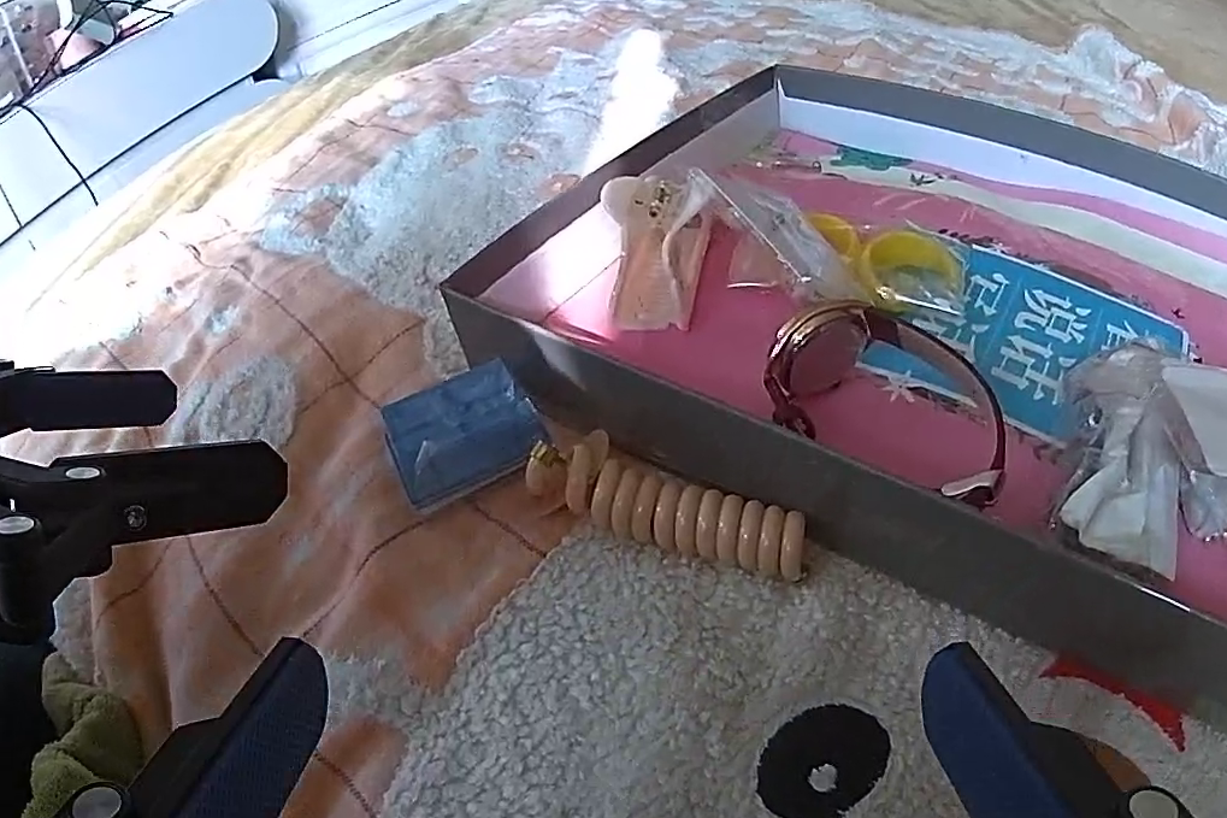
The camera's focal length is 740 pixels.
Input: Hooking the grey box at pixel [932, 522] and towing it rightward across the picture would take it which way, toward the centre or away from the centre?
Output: away from the centre
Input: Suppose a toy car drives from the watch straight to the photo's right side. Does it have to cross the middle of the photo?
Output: no
